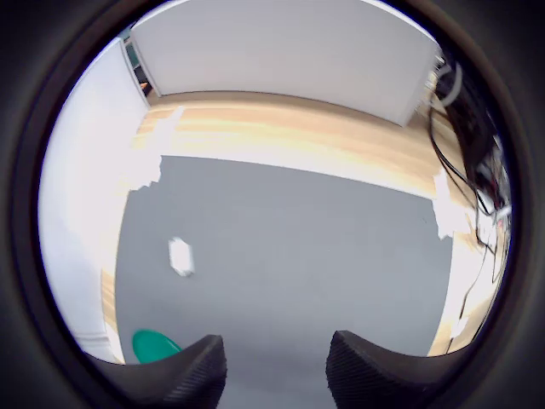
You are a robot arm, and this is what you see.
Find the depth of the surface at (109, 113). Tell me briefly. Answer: It's 17.6 cm away.
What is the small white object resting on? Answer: It is resting on the grey surface.
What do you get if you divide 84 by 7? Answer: 12
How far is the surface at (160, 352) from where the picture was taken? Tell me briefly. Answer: About 17.4 cm.
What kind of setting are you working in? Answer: I'm at a pale wooden tabletop with a grey area on it and white panels around it.
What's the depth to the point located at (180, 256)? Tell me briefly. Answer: Maybe 19.1 cm.
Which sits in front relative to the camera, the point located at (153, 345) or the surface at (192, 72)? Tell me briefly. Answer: The point located at (153, 345) is nearer the lens.
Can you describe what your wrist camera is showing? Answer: Through a round fisheye view, I see my two dark gripper fingers over a grey surface with a small white object and a green rounded object on it, with pale wood and white panels around it and cables on the right.
